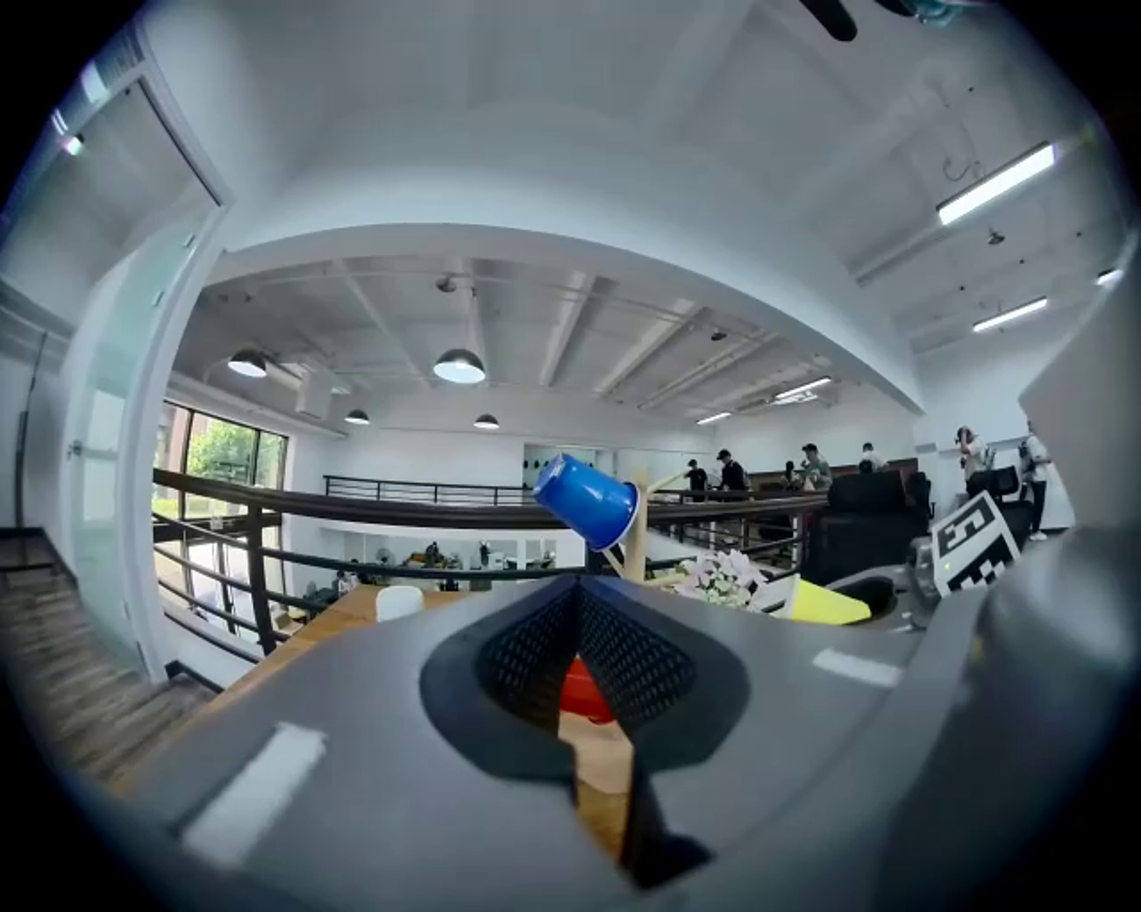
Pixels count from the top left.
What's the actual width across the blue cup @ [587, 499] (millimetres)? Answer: 54mm.
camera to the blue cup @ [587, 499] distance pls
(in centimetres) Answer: 21cm.
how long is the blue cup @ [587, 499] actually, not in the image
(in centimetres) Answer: 9cm.
